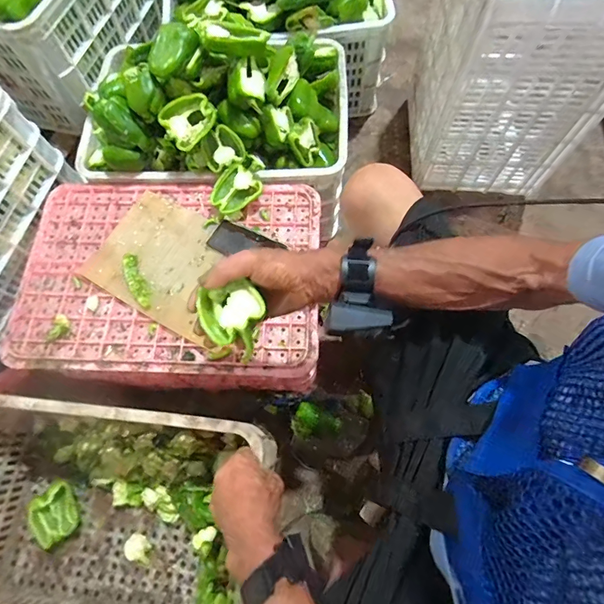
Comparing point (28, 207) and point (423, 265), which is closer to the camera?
point (423, 265)

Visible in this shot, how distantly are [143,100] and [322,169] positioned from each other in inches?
12.82

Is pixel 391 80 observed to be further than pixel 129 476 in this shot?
Yes

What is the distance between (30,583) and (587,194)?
1.527 m

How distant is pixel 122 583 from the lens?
765 millimetres

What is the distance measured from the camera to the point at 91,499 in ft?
2.654

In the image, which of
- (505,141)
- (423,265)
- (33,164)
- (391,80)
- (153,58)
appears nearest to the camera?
(423,265)

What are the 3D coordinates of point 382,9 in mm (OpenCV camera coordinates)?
(186, -683, 873)

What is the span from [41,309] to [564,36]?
0.938 m

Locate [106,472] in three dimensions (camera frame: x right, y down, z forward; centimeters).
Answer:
(-37.2, 31.8, 78.6)

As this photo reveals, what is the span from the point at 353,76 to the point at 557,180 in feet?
1.960

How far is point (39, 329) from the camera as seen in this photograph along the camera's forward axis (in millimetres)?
661

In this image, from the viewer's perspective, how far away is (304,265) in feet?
1.382

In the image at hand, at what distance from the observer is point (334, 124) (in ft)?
2.463

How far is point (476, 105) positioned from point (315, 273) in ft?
1.838

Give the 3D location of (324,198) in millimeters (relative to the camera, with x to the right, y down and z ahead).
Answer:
(47, -219, 811)

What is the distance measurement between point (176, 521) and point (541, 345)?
32.21 inches

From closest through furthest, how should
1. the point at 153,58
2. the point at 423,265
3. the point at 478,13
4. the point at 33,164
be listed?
the point at 423,265 → the point at 478,13 → the point at 153,58 → the point at 33,164

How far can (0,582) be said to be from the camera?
75.3 cm

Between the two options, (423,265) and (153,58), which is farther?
(153,58)

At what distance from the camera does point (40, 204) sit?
0.743 meters

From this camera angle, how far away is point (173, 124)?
65.1 cm

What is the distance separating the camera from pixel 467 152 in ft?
2.794
